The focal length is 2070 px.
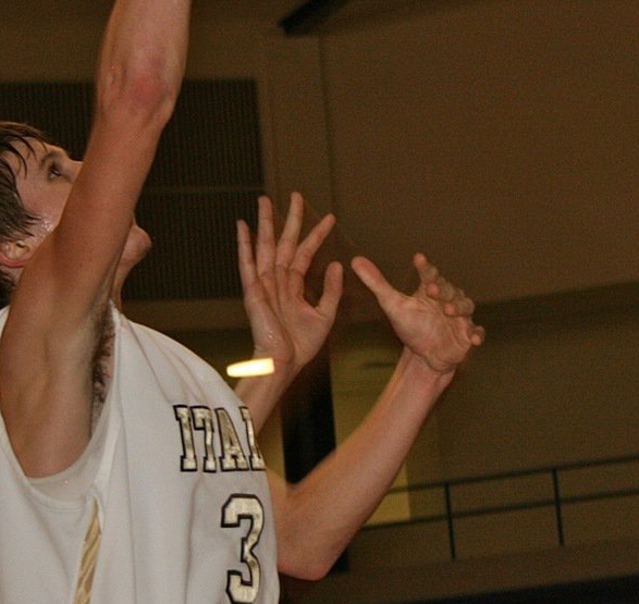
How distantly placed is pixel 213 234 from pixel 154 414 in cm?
1427

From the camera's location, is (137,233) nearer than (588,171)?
Yes

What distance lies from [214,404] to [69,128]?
13.7m

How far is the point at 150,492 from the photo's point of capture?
2832 millimetres

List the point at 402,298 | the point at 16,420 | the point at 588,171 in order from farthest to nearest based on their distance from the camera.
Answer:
the point at 588,171 > the point at 402,298 > the point at 16,420

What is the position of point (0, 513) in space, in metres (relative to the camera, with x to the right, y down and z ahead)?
(-0.44, 0.29, 2.85)

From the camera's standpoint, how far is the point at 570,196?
1678 cm

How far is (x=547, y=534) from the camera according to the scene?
18560 millimetres

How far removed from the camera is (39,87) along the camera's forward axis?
16539 mm

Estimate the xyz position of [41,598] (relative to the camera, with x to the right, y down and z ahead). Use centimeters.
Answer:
(-38, 40, 284)

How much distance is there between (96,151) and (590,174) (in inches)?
564

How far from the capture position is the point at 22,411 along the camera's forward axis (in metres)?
2.78

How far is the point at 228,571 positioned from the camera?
2903 mm

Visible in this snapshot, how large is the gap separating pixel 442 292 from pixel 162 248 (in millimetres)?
13315

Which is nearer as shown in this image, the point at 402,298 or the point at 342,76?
the point at 402,298

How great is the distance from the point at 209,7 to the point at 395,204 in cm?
227

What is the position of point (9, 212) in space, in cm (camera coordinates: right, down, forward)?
(-44, -13, 295)

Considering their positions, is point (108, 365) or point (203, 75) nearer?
point (108, 365)

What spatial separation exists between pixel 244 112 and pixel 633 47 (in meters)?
3.25

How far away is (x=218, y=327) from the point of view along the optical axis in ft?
55.9

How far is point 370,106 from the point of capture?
17.2 metres

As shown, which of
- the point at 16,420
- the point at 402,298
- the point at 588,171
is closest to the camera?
the point at 16,420

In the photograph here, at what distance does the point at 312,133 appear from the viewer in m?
17.3
